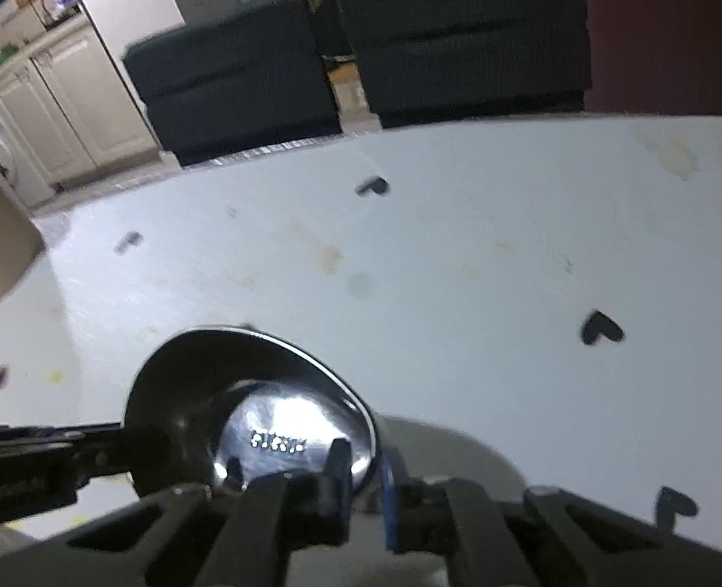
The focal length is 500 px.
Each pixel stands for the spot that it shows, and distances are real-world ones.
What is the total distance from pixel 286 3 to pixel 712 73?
1505 mm

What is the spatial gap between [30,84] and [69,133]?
0.376 metres

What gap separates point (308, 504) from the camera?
0.087 m

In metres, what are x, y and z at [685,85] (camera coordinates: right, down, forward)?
(1.105, -0.749, 1.328)

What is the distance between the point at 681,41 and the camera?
1222 millimetres

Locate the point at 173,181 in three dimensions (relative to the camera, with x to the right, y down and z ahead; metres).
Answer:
(-0.215, -0.133, 0.536)

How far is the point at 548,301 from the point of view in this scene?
0.296 metres

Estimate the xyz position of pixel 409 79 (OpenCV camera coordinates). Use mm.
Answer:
(75, -337, 723)

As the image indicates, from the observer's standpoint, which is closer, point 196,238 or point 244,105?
point 196,238

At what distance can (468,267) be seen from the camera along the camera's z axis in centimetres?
33.1

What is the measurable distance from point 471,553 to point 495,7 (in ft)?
2.416

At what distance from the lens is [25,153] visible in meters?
2.316

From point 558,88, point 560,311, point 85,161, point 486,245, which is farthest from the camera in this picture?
point 85,161

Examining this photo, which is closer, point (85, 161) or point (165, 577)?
point (165, 577)

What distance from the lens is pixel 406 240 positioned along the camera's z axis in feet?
1.195

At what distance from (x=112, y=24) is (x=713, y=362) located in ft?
7.691

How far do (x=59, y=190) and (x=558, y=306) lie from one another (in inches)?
119.09

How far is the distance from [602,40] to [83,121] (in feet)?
7.761

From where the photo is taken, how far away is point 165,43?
0.739 meters

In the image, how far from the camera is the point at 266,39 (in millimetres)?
708

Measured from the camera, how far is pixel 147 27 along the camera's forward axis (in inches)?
69.13

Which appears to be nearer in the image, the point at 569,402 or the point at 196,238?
the point at 569,402

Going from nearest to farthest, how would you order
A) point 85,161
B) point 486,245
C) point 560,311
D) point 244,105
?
point 560,311 → point 486,245 → point 244,105 → point 85,161
